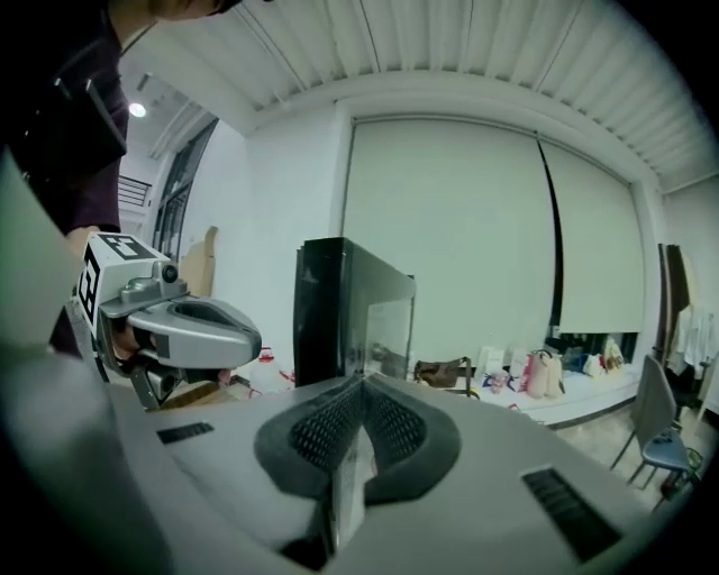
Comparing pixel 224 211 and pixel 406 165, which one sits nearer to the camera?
pixel 406 165

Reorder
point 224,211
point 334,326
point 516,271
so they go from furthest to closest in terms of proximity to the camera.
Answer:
point 224,211 → point 516,271 → point 334,326

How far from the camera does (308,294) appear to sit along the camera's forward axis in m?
0.110

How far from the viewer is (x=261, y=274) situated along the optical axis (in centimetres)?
124.7

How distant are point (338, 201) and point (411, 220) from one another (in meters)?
0.555

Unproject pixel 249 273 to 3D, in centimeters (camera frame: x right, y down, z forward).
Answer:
(-95.1, -12.1, 127.7)

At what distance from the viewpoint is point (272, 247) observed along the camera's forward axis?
1.221 meters

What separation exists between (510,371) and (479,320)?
46.0 centimetres

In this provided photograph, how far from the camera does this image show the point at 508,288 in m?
1.028

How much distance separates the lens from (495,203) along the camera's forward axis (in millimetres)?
1023

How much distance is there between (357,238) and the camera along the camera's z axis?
123.5 centimetres

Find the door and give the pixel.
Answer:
(354,321)

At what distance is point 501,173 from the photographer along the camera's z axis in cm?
99.2

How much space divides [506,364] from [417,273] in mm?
977

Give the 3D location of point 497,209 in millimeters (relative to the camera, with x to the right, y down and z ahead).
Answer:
(1023, -597, 1023)

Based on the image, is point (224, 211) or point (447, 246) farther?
point (224, 211)

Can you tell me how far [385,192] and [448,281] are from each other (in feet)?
2.650

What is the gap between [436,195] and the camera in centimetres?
111.5
